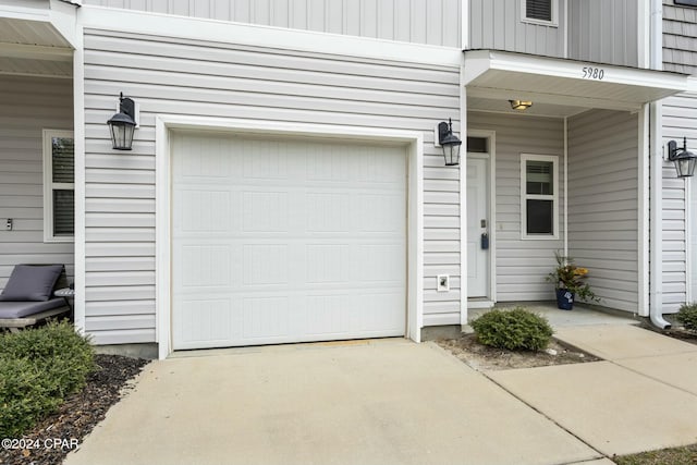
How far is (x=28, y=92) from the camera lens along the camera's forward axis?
172 inches

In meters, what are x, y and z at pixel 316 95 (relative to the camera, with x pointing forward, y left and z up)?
(4.07, 0.32, 1.38)

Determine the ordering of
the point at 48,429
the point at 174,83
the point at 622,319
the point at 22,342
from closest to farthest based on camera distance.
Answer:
the point at 48,429 → the point at 22,342 → the point at 174,83 → the point at 622,319

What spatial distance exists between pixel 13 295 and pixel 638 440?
5.41 m

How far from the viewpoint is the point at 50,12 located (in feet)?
10.6

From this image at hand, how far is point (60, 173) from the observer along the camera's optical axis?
445 cm

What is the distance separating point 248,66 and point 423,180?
81.5 inches

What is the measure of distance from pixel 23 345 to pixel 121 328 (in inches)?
33.3

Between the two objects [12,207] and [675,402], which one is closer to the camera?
[675,402]

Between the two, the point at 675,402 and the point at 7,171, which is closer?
the point at 675,402

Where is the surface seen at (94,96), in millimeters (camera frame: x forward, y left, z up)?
(3615, 2271, 1216)

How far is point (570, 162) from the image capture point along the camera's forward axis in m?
5.87

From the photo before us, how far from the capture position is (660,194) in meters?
4.81

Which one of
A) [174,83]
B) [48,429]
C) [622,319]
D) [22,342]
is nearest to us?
[48,429]

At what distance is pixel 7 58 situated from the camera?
373cm

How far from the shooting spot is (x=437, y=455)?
2.24 m

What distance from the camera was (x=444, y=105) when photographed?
4363 millimetres

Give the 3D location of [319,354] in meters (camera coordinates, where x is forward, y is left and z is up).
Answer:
(3.87, 0.28, -1.17)

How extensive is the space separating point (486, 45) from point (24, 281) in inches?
241

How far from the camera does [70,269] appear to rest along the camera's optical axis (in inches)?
177

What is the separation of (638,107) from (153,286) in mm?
5764

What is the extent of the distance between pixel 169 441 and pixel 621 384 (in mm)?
3301

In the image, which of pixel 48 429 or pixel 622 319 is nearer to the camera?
pixel 48 429
